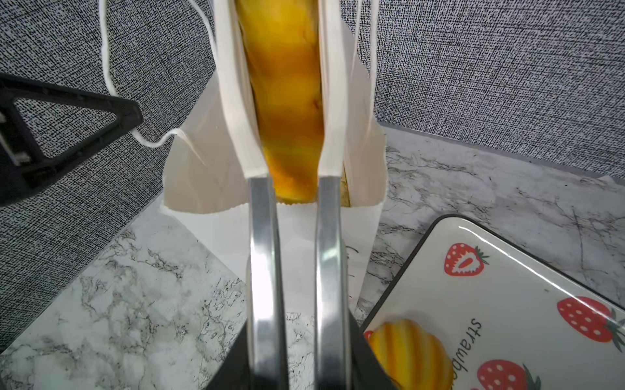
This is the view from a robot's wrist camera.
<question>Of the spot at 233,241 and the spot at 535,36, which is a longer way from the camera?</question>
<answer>spot at 535,36</answer>
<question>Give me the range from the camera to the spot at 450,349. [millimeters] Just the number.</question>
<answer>274</answer>
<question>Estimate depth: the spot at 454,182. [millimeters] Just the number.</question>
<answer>412</answer>
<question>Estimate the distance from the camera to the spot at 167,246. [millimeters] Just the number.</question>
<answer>413</answer>
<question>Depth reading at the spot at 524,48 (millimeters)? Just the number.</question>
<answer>352</answer>
